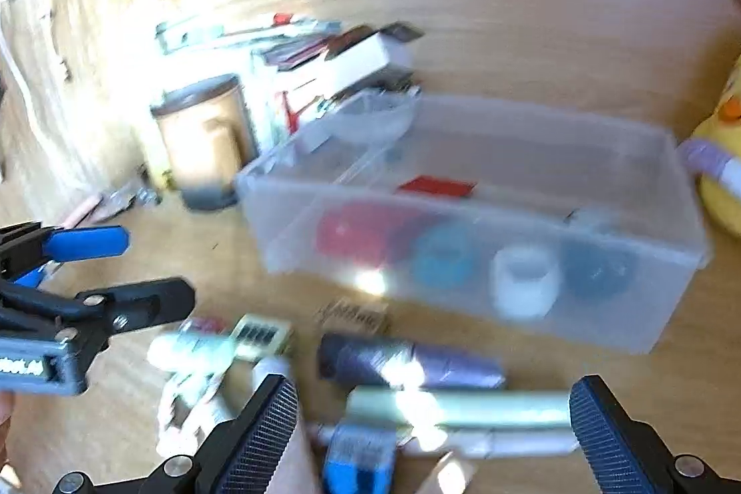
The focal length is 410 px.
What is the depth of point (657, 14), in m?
0.280
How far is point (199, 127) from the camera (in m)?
0.283
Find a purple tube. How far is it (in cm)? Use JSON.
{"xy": [438, 362], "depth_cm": 18.5}
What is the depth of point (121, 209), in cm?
36.5
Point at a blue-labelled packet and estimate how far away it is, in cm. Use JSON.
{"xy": [358, 466], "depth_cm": 15.3}
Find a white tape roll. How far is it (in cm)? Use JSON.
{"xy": [523, 282], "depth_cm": 19.9}
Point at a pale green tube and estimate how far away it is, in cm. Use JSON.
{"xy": [485, 408], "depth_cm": 17.4}
